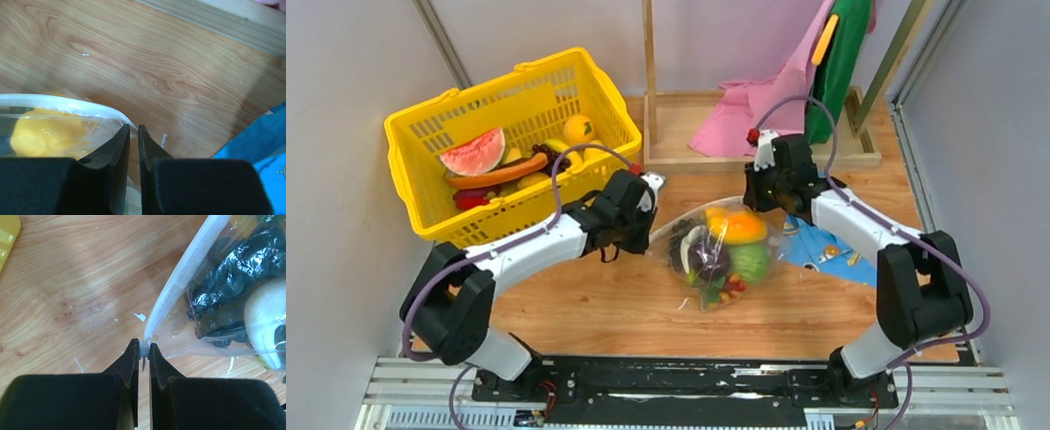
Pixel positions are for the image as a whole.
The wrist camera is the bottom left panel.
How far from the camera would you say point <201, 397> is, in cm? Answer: 3.1 centimetres
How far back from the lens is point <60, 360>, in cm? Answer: 20.7 centimetres
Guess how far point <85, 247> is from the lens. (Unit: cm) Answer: 18.0 centimetres
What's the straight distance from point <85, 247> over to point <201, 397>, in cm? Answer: 18.7 centimetres
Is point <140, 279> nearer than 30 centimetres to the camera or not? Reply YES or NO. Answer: YES
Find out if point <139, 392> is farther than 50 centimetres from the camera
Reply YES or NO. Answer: NO
